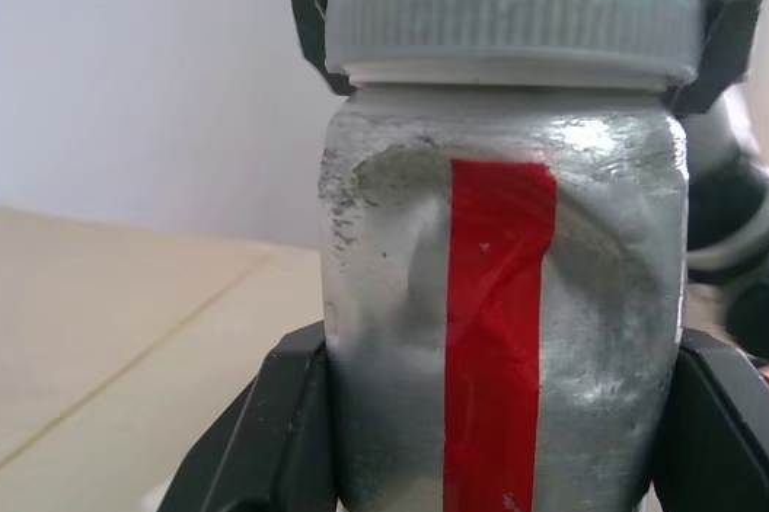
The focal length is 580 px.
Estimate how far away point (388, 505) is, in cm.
7.9
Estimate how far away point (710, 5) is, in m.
0.067
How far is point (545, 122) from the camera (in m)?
0.063
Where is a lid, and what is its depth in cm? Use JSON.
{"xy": [495, 24], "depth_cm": 5.8}
